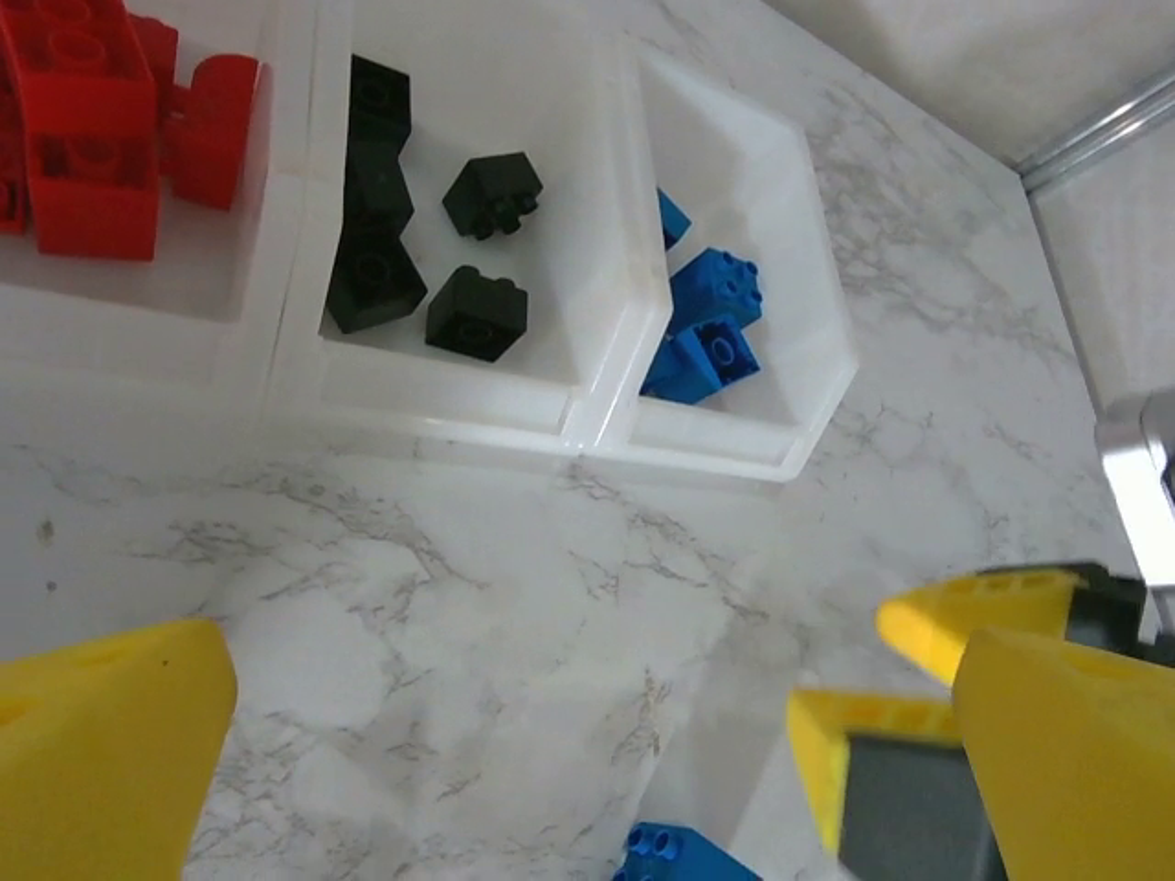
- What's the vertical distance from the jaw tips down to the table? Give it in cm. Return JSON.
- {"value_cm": 17.3}
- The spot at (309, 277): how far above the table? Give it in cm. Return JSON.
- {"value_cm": 6.9}
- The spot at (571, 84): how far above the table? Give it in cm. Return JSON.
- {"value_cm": 6.1}
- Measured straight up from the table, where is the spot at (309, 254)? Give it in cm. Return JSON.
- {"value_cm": 7.3}
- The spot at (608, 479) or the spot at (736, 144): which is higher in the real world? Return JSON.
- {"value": "spot at (736, 144)"}
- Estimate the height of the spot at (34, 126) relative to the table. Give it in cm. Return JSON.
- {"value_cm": 5.1}
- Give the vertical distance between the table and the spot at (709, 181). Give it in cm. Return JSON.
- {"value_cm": 3.7}
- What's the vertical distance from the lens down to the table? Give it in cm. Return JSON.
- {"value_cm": 25.7}
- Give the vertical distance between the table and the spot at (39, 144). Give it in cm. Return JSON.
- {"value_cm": 4.6}
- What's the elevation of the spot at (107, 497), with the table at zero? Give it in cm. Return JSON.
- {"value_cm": 0.0}
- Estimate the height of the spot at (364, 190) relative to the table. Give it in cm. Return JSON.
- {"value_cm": 3.3}
